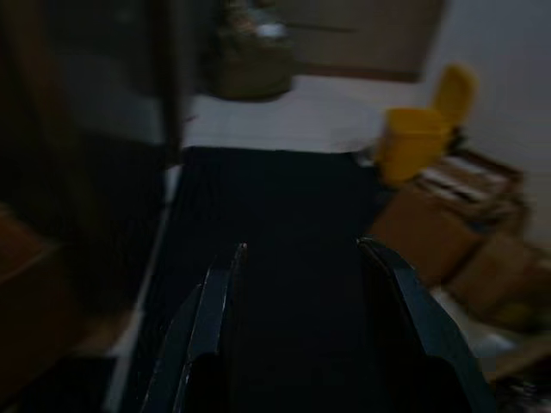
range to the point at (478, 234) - 87.5cm.
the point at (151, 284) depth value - 91.1cm.
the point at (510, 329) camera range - 84.9cm.
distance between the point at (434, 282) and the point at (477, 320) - 12.7cm.
